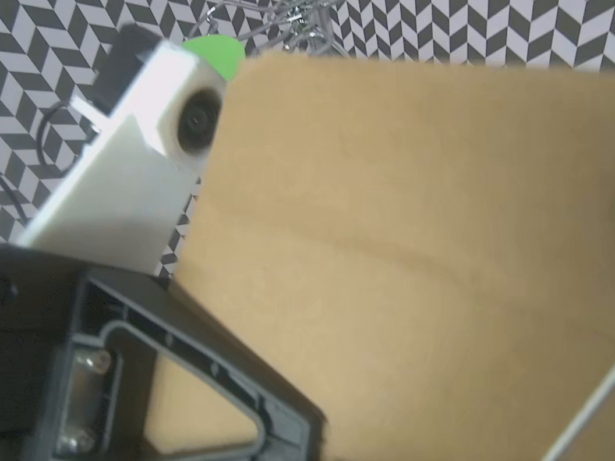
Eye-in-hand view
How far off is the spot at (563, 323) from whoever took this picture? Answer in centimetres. 8.0 cm.
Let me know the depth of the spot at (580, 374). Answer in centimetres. 7.8 cm.
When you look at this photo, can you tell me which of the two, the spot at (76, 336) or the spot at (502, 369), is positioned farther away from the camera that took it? The spot at (76, 336).
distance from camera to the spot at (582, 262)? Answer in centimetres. 8.0 cm.
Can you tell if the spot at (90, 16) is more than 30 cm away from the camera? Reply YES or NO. YES.
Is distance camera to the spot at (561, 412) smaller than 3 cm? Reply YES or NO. NO.
